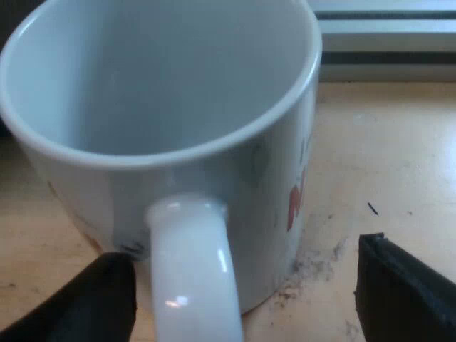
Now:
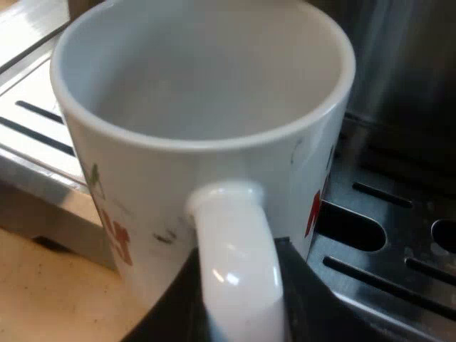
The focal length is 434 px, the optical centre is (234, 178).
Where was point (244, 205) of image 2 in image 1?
moved
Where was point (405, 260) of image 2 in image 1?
out of view
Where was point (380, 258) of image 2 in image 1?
out of view
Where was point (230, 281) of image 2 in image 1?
moved
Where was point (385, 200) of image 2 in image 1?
out of view
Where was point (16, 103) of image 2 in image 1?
out of view
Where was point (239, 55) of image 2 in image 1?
out of view
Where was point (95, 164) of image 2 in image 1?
moved
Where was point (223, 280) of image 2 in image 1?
moved
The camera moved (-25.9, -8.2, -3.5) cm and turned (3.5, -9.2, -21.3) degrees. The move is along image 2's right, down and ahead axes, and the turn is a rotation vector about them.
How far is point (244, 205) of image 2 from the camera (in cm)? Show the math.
Match in image 1: it moved, so can't triangulate
Depth ≈ 9.8 cm
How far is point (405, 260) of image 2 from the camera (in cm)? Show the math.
Match in image 1: out of view, so can't triangulate
Depth ≈ 20.0 cm
